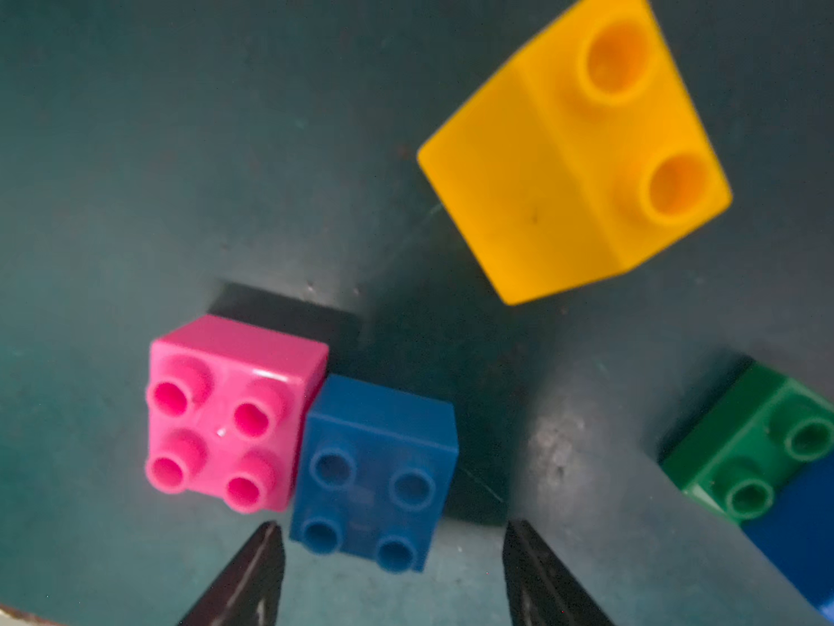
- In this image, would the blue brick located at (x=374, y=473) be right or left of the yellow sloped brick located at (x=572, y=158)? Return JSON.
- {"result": "left"}
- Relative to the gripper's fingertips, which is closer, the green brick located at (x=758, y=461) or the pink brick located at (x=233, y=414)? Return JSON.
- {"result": "pink brick"}
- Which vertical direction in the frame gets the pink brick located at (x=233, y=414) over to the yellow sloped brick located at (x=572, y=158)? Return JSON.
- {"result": "up"}
